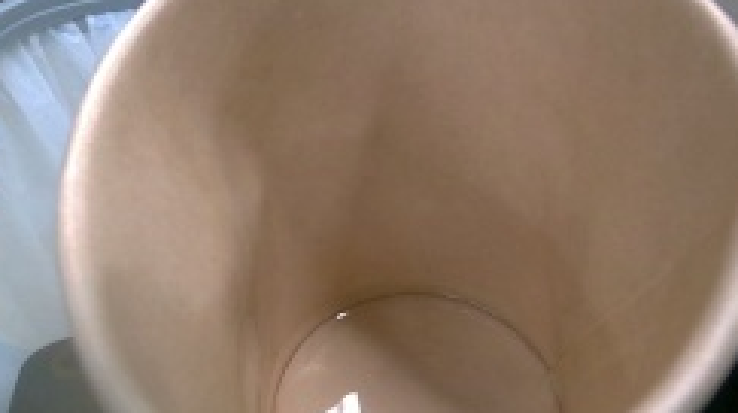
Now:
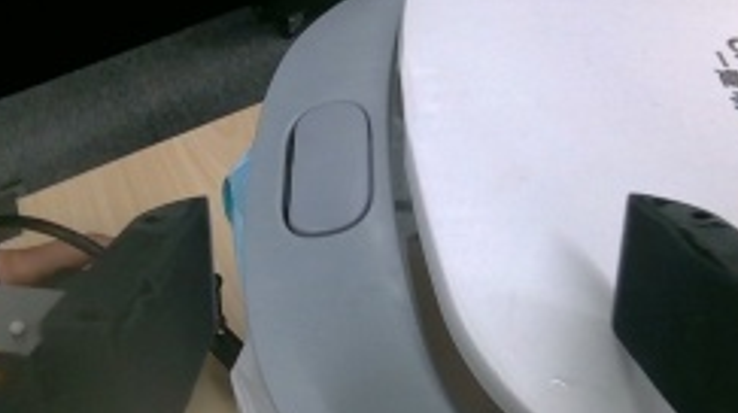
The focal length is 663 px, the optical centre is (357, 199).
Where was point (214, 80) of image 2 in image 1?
out of view
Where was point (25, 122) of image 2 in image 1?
out of view
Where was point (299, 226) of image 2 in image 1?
out of view
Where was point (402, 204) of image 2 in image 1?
out of view
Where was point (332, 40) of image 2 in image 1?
out of view
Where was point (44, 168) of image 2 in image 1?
out of view
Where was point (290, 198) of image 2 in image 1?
out of view
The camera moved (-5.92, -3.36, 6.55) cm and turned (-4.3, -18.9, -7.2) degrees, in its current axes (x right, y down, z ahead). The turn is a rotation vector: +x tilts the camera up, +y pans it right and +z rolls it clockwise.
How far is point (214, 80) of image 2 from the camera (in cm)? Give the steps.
In image 1: out of view, so can't triangulate
Estimated depth ~ 162.7 cm
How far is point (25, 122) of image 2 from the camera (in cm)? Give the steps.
In image 1: out of view, so can't triangulate
Estimated depth ~ 159.1 cm
